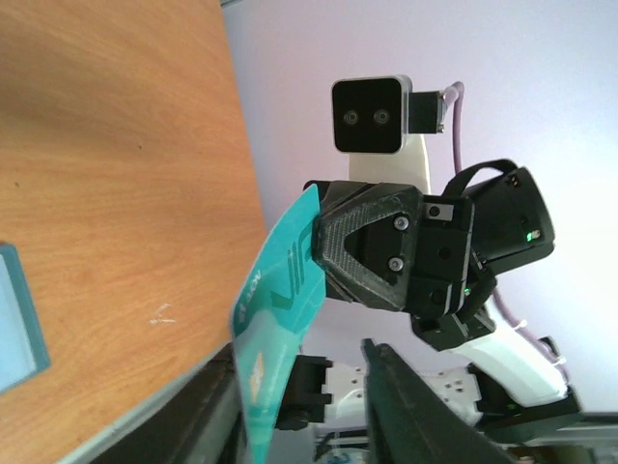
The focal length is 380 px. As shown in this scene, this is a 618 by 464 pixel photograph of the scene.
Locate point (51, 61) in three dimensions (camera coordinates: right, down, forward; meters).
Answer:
(-0.250, -0.165, 0.368)

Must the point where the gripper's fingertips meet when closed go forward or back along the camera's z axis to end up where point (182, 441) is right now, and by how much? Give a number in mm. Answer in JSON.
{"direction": "back", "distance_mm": 40}

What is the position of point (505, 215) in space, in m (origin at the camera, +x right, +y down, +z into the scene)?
(0.143, -0.010, 0.270)

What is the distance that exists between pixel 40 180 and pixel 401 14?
705mm

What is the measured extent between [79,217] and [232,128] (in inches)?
16.83

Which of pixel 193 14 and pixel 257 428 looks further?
pixel 193 14

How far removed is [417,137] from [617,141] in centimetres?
64.8

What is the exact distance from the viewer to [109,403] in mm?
358

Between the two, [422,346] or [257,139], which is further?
[257,139]

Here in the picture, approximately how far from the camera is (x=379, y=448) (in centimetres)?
8.4

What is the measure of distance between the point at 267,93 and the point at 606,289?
29.72 inches

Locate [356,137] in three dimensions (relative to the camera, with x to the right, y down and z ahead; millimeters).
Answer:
(29, -53, 218)

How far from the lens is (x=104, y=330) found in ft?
1.208

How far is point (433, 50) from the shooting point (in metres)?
0.731

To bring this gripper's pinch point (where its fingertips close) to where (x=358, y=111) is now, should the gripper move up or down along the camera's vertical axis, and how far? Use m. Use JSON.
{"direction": "up", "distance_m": 0.100}

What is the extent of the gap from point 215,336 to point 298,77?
55.7cm

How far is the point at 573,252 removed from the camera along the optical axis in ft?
2.221

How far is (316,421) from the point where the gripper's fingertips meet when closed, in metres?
0.441

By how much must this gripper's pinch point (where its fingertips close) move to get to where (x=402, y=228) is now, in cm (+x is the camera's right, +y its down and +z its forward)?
(4.8, -3.4, 9.5)

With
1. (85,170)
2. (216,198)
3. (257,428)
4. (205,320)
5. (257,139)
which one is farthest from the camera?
(257,139)

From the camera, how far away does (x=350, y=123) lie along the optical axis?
0.217 meters

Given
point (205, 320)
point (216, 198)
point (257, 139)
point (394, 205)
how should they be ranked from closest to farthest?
point (394, 205) → point (205, 320) → point (216, 198) → point (257, 139)

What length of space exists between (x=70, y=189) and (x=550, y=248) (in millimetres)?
417

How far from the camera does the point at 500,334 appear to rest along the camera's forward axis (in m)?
0.352

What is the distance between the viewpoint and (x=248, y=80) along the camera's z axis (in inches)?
32.94

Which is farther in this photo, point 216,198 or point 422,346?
point 422,346

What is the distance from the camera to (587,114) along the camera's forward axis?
66.0 cm
